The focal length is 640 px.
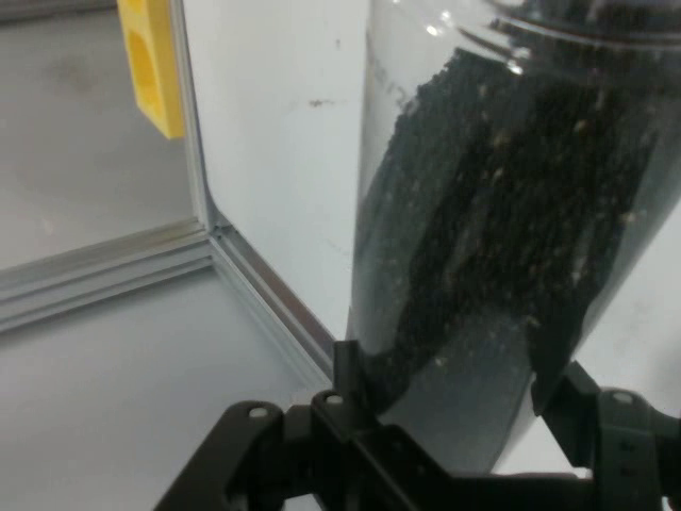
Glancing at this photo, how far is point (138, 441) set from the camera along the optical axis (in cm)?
71.8

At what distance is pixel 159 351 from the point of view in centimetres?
83.3

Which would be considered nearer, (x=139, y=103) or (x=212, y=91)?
(x=212, y=91)

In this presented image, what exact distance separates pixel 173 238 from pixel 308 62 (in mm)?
544

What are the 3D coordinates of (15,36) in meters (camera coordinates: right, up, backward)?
(-0.816, 0.548, -1.628)

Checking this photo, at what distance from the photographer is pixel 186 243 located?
95.4cm

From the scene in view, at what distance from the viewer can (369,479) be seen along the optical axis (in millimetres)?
106

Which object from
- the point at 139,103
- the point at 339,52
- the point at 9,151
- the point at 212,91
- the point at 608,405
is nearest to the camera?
the point at 608,405

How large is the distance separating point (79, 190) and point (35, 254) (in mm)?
184

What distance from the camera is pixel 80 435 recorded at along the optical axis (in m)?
0.72

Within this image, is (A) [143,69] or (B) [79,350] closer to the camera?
(B) [79,350]

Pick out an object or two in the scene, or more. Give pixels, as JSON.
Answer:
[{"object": "jar", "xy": [501, 213]}]

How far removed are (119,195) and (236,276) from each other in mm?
332

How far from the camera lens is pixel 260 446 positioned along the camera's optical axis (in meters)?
0.12

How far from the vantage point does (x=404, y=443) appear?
11.2 cm

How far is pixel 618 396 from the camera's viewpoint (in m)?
0.14

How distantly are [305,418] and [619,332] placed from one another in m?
0.20

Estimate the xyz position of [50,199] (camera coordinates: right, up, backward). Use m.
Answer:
(-0.480, 0.091, -1.073)
